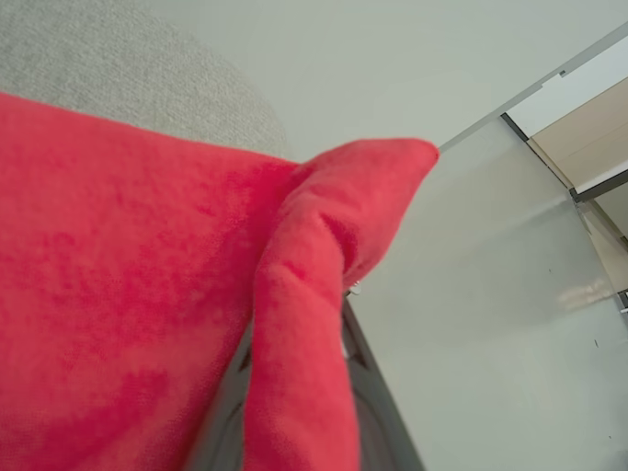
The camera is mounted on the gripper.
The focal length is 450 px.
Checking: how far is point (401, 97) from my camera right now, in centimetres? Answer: 73.8 cm.
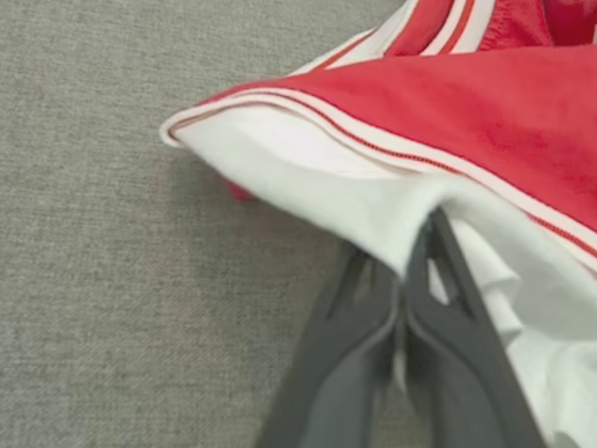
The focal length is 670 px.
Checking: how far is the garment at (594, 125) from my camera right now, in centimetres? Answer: 19.0 cm.
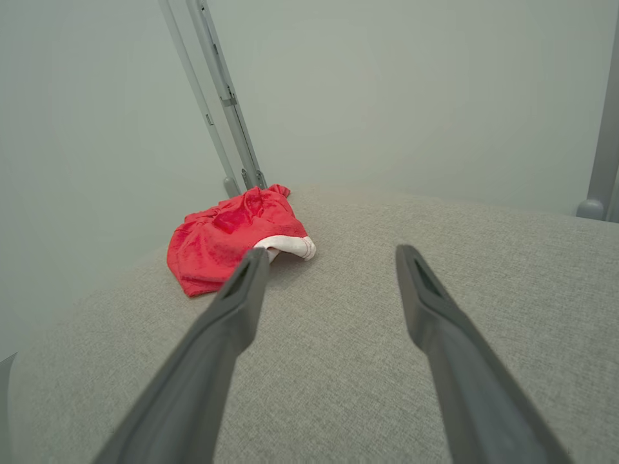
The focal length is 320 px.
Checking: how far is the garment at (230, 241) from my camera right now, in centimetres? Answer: 33.2 cm.
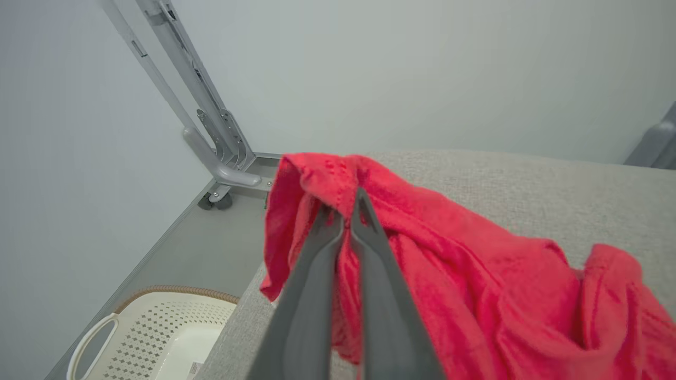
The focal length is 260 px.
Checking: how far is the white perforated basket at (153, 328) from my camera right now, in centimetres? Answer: 51.9 cm.
